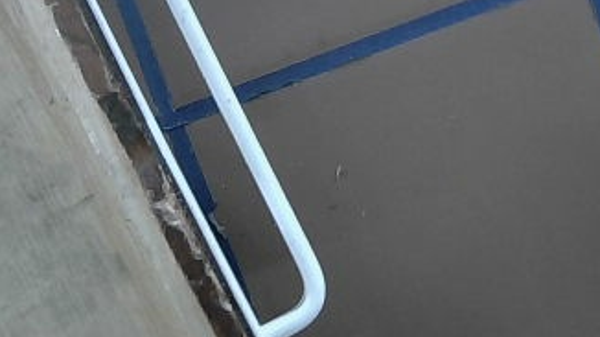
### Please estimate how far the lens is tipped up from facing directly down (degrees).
3 deg.

